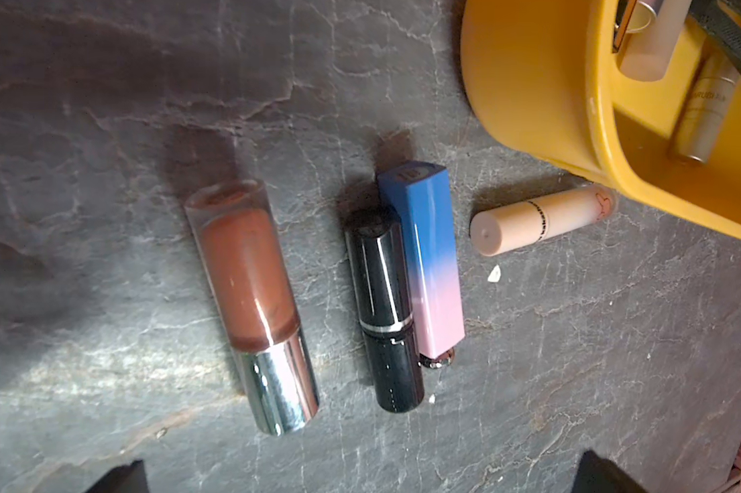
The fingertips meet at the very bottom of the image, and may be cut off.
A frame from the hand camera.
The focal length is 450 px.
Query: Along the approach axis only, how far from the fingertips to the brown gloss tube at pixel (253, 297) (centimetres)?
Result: 4.4 centimetres
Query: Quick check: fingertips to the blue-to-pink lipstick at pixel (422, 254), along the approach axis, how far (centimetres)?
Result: 7.8 centimetres
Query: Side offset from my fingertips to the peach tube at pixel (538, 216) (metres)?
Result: Right 0.078 metres
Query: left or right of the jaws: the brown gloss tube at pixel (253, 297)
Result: Left
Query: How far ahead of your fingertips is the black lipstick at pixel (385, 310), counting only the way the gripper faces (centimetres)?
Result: 6.8 centimetres
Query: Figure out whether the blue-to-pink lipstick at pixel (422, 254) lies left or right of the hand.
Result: Right
